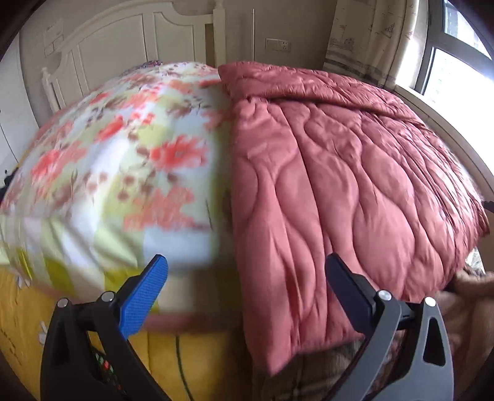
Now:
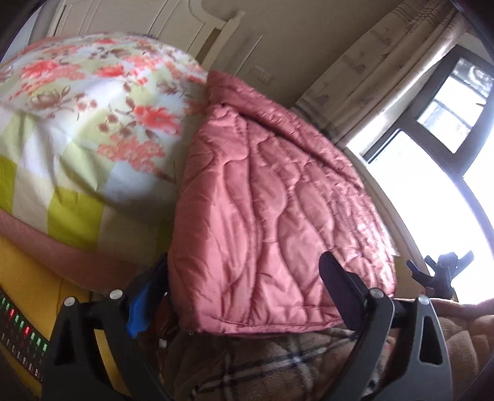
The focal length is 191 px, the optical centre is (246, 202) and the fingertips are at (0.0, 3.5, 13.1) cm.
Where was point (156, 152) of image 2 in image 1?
[184, 198]
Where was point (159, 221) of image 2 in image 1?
[212, 271]
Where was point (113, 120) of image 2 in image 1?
[130, 182]
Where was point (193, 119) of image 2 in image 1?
[218, 133]
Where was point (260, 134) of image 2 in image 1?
[302, 113]
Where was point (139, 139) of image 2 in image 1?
[163, 191]
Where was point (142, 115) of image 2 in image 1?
[160, 157]
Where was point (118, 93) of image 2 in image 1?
[125, 150]
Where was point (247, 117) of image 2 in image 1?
[279, 99]
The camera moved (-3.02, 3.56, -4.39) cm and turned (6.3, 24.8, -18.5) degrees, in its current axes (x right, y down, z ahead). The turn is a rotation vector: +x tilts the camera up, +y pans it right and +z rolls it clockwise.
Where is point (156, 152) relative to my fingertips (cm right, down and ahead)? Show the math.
Same point in image 1: (184, 198)
Lens distortion: too large to triangulate
Estimated depth ≈ 18.3 cm
Right of the camera ≈ -9.6 cm
Down from the camera ≈ -5.3 cm
From the fingertips = (right, down, depth) - fingertips = (-9.6, -5.3, 18.3) - (0.0, 3.5, 13.1) = (-9.6, -8.8, 5.2) cm
Would closing now pinch that exact spot? no
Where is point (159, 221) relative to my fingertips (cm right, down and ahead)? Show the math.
Same point in image 1: (212, 271)
Lens distortion: small
Corrected for the turn = (212, 271) rotated by (-6.3, -24.8, 18.5) degrees = (76, 281)
Disparity in x = 76 - 159 = -83 px
Pixels from centre = 76 - 246 = -170 px
Depth = (focal length * move right - pixels from centre * move ahead) / disparity = (191 * (-3.02) - (-170) * (-4.39)) / (-83) = (-576.82 - 746.3) / (-83) = -1323.12 / (-83) = 15.9 cm
Right of the camera ≈ -7.8 cm
Down from the camera ≈ 1.7 cm
From the fingertips = (right, down, depth) - fingertips = (-7.8, 1.7, 15.9) - (0.0, 3.5, 13.1) = (-7.8, -1.8, 2.8) cm
Would closing now pinch that exact spot? no
